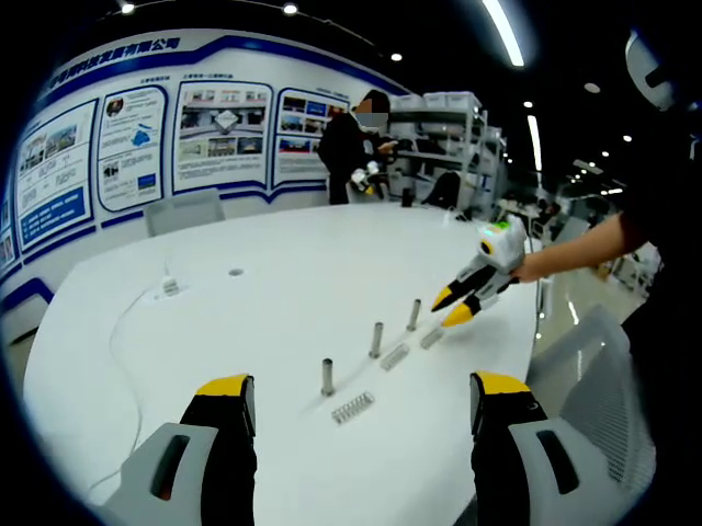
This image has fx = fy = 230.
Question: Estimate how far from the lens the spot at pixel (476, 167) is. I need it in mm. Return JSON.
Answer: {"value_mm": 2432}

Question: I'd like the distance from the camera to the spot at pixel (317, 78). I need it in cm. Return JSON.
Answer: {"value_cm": 192.6}

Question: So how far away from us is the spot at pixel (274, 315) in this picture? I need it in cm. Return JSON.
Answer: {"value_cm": 38.5}

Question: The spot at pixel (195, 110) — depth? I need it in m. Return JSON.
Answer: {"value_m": 1.272}

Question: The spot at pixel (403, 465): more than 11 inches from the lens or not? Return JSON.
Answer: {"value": false}

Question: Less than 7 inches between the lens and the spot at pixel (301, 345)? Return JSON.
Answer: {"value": false}

